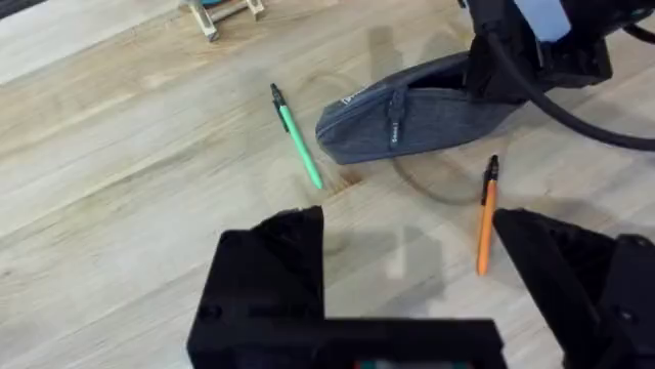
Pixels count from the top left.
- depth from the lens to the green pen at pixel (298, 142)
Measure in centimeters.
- 45.6 centimetres
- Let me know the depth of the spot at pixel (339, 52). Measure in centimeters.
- 48.8 centimetres
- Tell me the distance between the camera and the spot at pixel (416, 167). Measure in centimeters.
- 46.1 centimetres
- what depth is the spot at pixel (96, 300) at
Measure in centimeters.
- 42.2 centimetres
